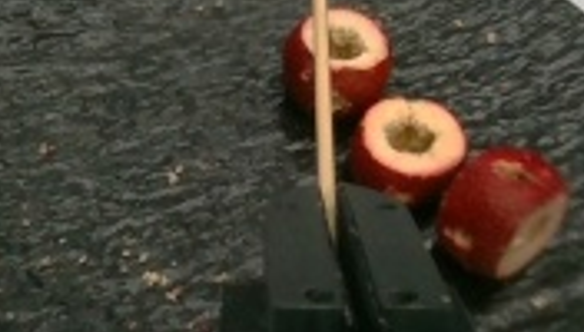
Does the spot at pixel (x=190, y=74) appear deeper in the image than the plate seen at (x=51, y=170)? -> Yes
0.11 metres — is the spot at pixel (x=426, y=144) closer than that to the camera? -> No
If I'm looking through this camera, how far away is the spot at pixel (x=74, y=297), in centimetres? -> 16.0 centimetres
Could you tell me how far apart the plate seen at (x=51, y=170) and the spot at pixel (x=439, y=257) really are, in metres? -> 0.101 metres
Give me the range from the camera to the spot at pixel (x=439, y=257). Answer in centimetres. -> 18.4 centimetres
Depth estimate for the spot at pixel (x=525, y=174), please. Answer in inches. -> 6.6 inches
